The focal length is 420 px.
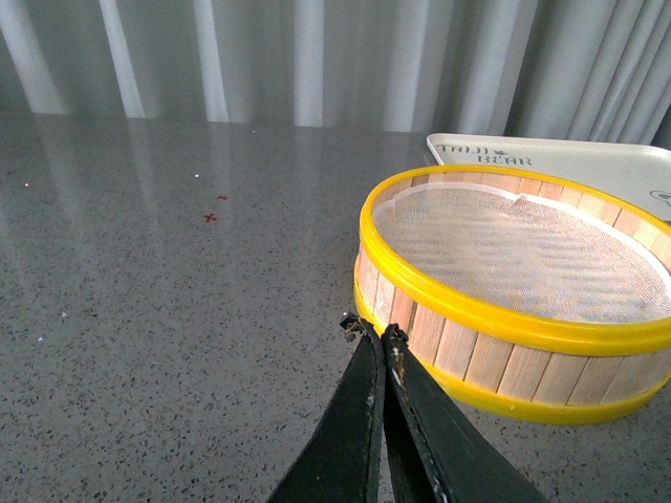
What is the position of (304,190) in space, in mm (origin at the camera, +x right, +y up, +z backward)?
(-35, 78, -482)

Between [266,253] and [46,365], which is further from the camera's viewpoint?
[266,253]

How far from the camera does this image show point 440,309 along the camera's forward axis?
8.49 inches

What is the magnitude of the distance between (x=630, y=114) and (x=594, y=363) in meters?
0.669

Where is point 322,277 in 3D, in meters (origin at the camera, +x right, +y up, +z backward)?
(-0.010, -0.015, -0.335)

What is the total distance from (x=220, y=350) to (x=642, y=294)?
28.2 centimetres

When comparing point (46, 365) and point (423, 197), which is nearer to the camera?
point (46, 365)

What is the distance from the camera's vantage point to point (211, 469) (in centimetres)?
19.3

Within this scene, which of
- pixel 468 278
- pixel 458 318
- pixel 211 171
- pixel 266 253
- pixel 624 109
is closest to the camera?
pixel 458 318

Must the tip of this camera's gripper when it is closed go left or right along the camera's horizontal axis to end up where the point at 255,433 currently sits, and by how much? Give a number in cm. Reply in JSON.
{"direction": "left", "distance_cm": 4.9}

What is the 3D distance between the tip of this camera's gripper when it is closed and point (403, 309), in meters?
0.141

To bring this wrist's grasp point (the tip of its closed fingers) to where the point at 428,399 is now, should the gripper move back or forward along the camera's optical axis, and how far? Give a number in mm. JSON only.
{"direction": "back", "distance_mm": 27}

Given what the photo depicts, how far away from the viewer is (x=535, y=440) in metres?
0.216

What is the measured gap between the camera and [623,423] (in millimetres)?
229

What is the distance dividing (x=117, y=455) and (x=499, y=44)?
67.8 centimetres

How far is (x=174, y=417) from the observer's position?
0.216 m

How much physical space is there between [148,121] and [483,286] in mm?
644

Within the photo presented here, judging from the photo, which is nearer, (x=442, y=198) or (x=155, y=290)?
(x=155, y=290)

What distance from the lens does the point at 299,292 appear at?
0.315 metres

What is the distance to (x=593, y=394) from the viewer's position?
21.5cm

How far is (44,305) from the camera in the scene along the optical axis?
287mm

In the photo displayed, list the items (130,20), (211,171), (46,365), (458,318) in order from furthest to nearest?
(130,20), (211,171), (46,365), (458,318)

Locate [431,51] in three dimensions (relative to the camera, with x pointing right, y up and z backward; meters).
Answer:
(0.144, 0.309, -0.624)

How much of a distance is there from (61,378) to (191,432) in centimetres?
8.8

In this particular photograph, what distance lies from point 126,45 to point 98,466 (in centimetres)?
62.8

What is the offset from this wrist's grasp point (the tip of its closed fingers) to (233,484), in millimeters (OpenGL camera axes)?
(-55, -81, -86)

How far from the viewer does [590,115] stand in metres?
0.677
